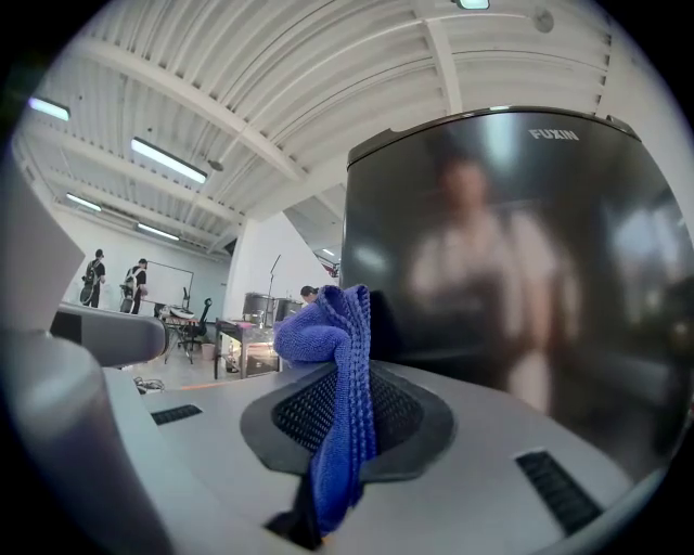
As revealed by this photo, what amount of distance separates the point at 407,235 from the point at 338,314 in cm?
7.1

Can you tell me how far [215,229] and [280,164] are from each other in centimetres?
273.9

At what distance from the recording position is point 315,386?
0.245 feet

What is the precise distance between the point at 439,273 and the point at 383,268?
0.126 feet

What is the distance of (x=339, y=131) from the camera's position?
140.2 cm

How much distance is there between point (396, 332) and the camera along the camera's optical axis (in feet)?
0.330

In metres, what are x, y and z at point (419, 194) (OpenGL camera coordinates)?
(0.050, 0.063, -0.109)

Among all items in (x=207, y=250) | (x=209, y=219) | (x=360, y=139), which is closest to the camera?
(x=360, y=139)

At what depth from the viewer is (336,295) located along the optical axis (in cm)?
10.7

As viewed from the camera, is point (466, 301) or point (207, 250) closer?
point (466, 301)

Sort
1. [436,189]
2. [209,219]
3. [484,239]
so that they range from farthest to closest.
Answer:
1. [209,219]
2. [436,189]
3. [484,239]

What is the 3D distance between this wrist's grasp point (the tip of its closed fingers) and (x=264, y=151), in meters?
2.132

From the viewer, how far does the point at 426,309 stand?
93 millimetres

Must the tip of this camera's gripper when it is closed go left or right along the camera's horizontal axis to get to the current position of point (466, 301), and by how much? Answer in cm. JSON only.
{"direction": "right", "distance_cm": 7.1}

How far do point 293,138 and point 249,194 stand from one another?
51.99 inches

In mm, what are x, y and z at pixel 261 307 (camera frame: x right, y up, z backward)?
(-1607, -493, -2685)

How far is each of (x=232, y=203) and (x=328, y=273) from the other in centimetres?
363.0

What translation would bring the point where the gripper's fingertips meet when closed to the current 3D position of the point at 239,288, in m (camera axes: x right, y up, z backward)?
(-1.963, -0.107, -2.420)

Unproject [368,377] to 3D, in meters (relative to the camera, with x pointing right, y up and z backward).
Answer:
(0.009, -0.056, -0.085)

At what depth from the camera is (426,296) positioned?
9.4 cm

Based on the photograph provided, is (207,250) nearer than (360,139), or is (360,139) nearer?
(360,139)

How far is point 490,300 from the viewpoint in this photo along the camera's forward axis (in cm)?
7.3

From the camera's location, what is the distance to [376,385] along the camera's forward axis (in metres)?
0.083

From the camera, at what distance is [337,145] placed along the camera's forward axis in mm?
1579

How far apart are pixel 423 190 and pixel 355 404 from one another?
0.149 metres

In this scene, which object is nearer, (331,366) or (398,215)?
(331,366)

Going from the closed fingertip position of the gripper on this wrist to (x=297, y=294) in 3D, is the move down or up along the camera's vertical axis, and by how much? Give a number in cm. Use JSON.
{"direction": "down", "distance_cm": 32.3}
